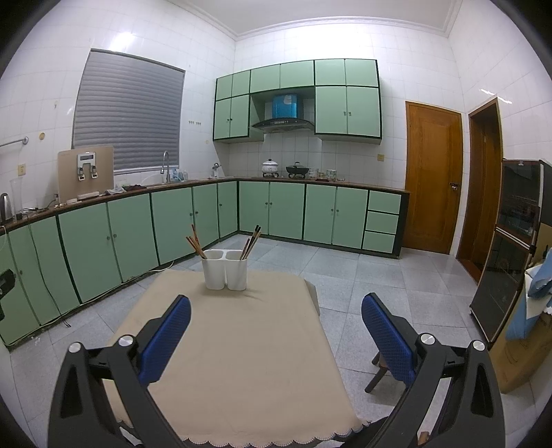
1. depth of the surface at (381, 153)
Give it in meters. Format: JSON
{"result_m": 2.419}
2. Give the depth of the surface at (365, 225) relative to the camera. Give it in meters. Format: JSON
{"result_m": 2.256}
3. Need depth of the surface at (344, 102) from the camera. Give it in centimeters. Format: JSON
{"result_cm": 203.4}
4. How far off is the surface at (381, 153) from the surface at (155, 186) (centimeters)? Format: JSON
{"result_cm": 271.3}
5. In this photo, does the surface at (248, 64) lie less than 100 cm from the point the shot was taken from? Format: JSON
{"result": false}
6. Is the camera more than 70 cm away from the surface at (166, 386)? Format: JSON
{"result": false}
